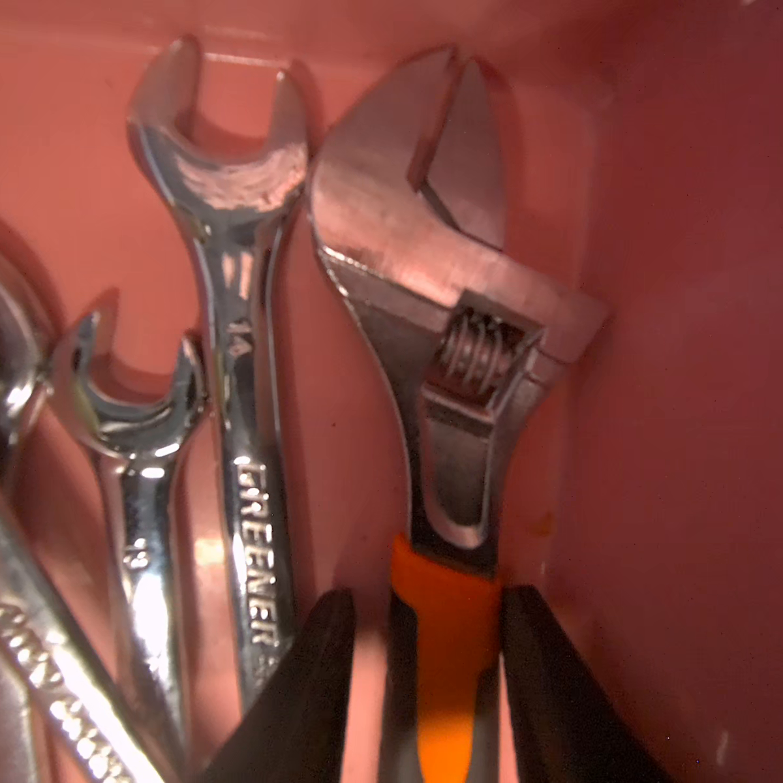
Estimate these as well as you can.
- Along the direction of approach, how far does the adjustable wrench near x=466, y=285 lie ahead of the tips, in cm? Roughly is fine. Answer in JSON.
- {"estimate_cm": 2}
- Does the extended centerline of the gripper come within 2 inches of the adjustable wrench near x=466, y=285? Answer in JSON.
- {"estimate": false}
